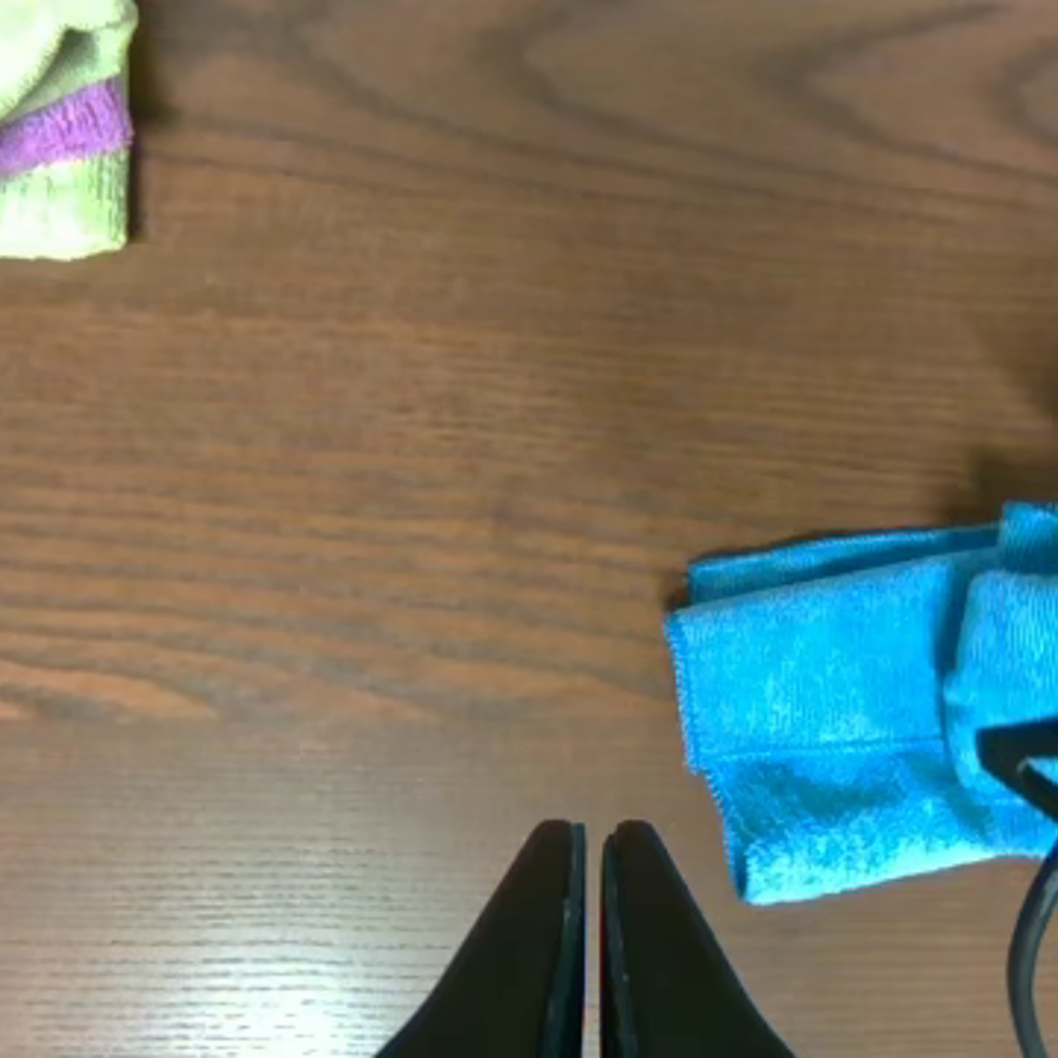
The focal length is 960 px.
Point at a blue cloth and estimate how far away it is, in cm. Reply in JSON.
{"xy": [865, 645], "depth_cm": 32.9}
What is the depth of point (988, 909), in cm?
34.2
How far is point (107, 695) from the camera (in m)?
0.319
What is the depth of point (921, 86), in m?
0.383
